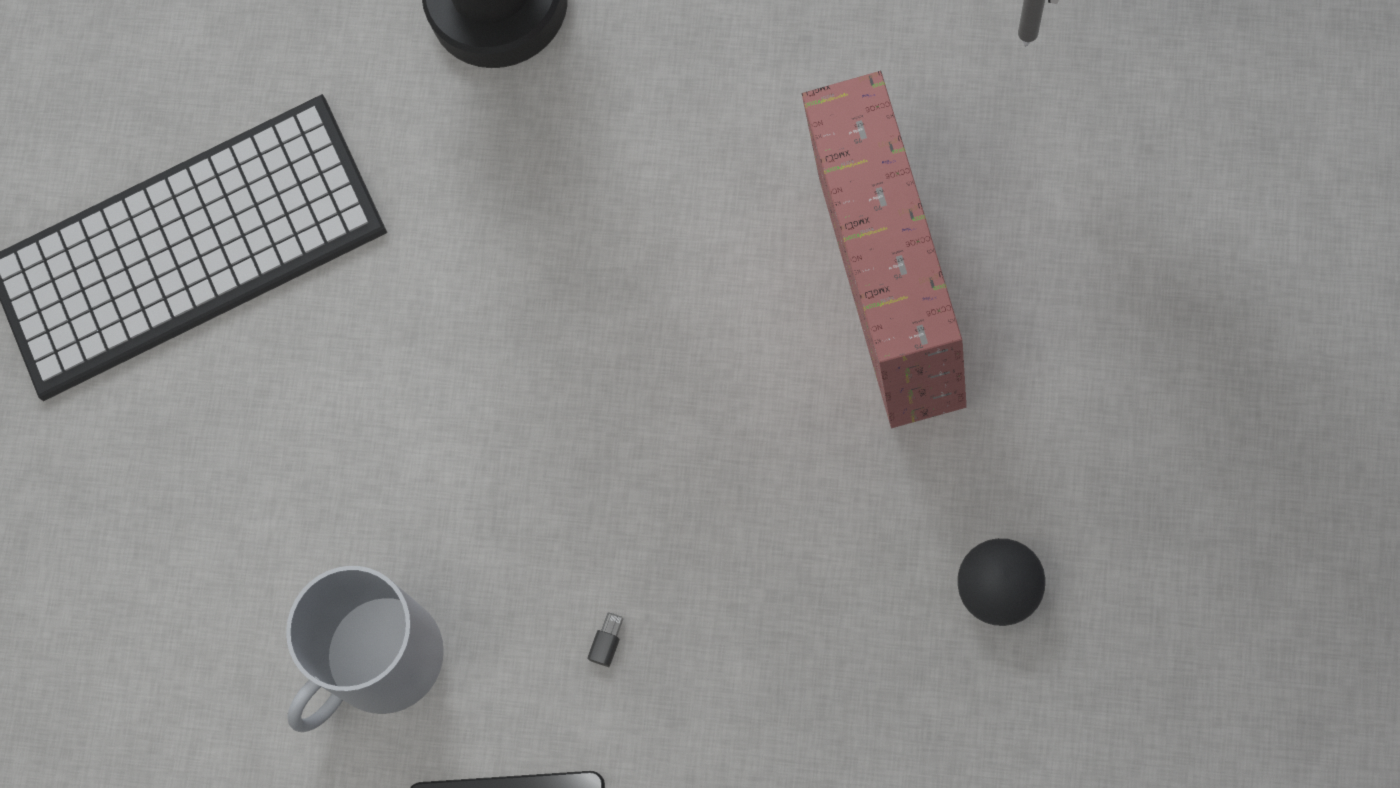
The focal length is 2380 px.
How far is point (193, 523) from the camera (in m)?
1.82
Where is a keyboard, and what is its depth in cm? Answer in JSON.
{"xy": [185, 247], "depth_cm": 187.3}
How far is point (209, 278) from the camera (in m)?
1.87
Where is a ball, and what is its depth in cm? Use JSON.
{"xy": [1001, 582], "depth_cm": 167.1}
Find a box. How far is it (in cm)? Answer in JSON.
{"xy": [887, 249], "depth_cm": 164.0}
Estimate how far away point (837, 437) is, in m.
1.78
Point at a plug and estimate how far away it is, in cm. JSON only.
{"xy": [606, 641], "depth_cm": 174.3}
